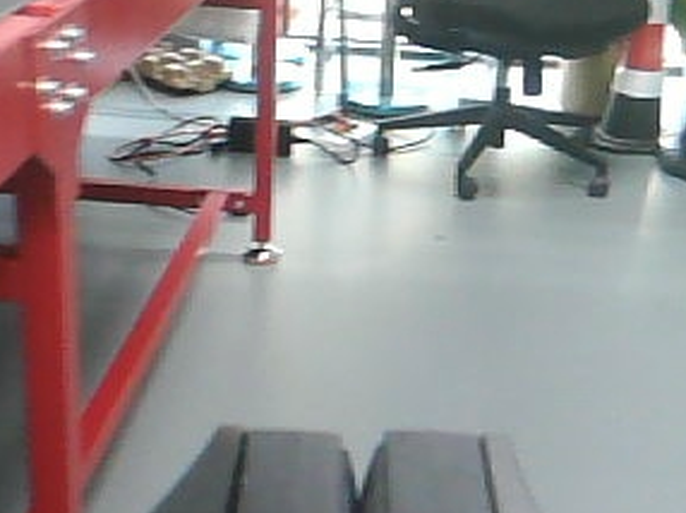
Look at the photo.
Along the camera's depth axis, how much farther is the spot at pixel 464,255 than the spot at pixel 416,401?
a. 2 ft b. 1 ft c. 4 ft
a
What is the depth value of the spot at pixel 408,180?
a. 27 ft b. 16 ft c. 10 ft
c
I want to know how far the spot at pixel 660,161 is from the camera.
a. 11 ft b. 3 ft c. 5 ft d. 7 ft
a
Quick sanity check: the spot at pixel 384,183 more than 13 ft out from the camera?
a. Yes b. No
b
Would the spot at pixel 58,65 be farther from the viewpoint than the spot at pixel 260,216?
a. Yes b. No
b
